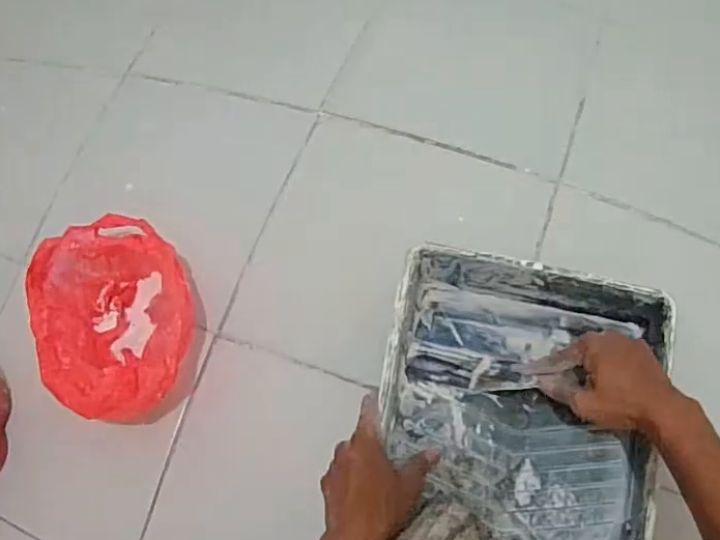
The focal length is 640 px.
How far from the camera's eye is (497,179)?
73.4 centimetres

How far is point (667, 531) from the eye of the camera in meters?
0.57

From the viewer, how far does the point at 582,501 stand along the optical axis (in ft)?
1.84

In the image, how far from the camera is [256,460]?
0.64m

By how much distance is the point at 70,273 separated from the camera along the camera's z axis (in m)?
0.70

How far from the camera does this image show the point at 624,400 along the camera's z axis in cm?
49.2

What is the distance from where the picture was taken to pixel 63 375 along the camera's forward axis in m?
0.60

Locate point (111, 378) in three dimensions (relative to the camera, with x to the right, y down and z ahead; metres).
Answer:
(-0.249, 0.101, 0.600)

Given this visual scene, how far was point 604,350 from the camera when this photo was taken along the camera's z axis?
0.52 metres

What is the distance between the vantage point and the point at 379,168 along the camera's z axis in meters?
0.75
